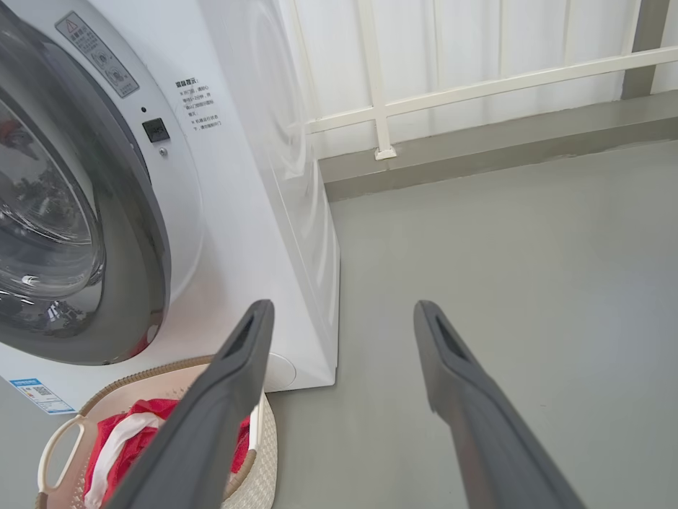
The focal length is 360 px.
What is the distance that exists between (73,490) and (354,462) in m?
0.394

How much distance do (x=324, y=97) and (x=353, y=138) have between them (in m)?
0.178

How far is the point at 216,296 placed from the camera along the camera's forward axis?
0.492 m

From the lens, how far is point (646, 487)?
411 millimetres

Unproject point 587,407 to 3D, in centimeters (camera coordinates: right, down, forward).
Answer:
(37.1, 22.8, 51.2)

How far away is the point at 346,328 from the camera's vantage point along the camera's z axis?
29.58 inches

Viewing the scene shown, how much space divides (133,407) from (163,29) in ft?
1.460

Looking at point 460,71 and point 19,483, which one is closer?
point 19,483

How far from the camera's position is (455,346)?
0.089 meters

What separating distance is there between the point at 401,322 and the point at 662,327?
1.482 ft

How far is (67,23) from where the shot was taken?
33.5 centimetres

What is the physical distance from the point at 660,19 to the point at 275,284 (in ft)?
4.976

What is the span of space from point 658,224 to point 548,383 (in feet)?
1.836

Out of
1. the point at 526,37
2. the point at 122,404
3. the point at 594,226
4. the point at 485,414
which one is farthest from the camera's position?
the point at 526,37

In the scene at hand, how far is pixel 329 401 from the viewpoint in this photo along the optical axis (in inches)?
24.08

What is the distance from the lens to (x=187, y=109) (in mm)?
358

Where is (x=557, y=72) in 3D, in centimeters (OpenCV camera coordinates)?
(73.1, -60.8, 122.9)

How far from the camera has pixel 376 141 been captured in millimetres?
1383

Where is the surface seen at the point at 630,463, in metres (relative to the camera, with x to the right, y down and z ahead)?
(0.382, 0.273, 0.437)

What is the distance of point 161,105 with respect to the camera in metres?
0.372

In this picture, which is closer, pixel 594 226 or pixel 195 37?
pixel 195 37

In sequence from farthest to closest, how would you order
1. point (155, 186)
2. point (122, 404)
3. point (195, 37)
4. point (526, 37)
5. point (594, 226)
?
point (526, 37) → point (594, 226) → point (122, 404) → point (155, 186) → point (195, 37)

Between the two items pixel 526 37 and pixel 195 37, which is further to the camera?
pixel 526 37
